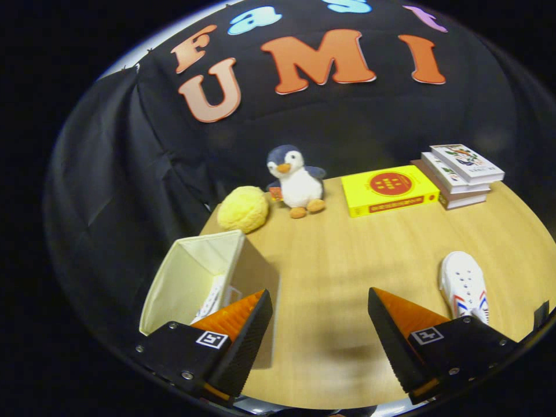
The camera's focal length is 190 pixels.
(1) Check which of point (x=425, y=167) and the bare wooden table at (x=340, y=260) is farther from the camera. Reply in plain English.
Solution: It would be point (x=425, y=167).
(2) How much more distant from the viewpoint is the yellow plush ball at (x=242, y=208) than the cream fabric storage box at (x=195, y=272)? I need it in centimetres. Reply in plain English.
Solution: Something like 13.8 centimeters.
(3) Report the depth value at point (x=207, y=307). I need it in centimetres. Reply in plain English.
Solution: Around 35.0 centimeters.
(4) quick check: the penguin toy at (x=295, y=179) or point (x=337, y=233) closer to cam? Reply in plain English.
Solution: Point (x=337, y=233) is nearer the lens.
(5) I'm checking: the yellow flat box at (x=389, y=189) further than 30 centimeters from the camera? Return a boolean.
Solution: True
(6) Find the depth of point (x=430, y=120). I need it in centimetres. Reply in plain English.
Solution: About 46.4 centimeters from the camera.
(7) distance camera point (x=361, y=259)
I need it in centimetres. Reply in plain English.
Solution: Approximately 35.1 centimeters.
